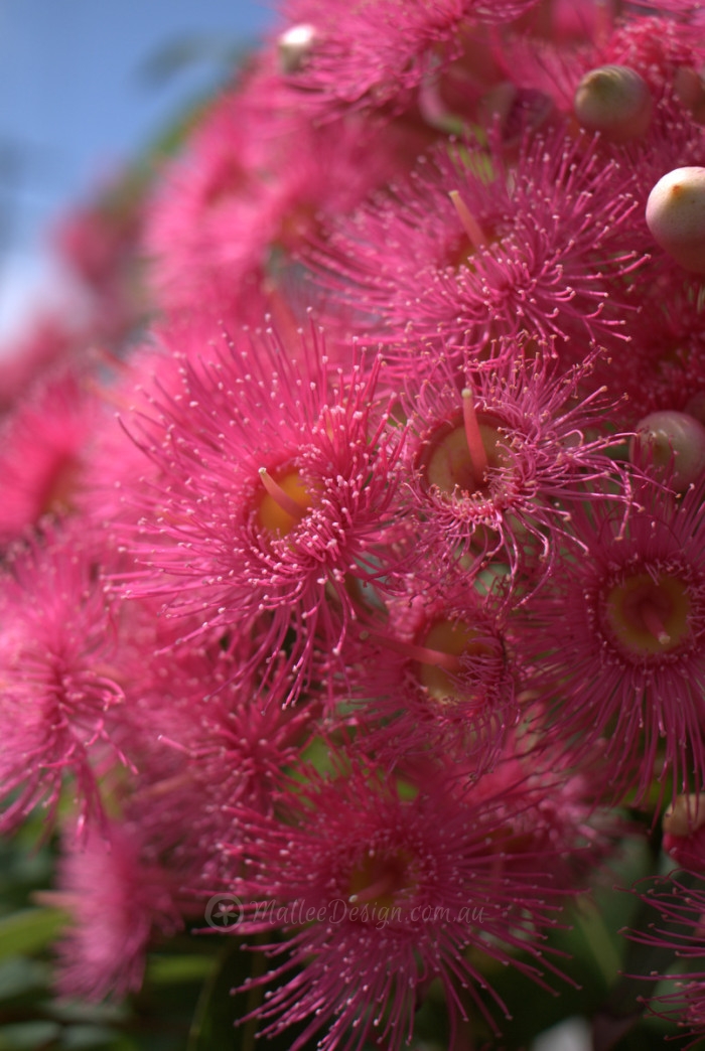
Question: Determine the physical width of the white bud cap located at [613, 103].
Answer: 1.0 centimetres

Question: Estimate how far from the lens the flower center located at [453, 647] is.
Answer: 18.3 centimetres

Question: the yellow flower center located at [650, 613] broader than 3 centimetres
Answer yes or no.
Answer: no

Question: Say the depth of the white bud cap located at [613, 103].
Answer: 18.6 centimetres

Question: distance camera the yellow flower center located at [650, 613]
Answer: 17.6 centimetres

Question: Tell me how wide the flower center located at [453, 647] is.
Answer: 1.2 centimetres

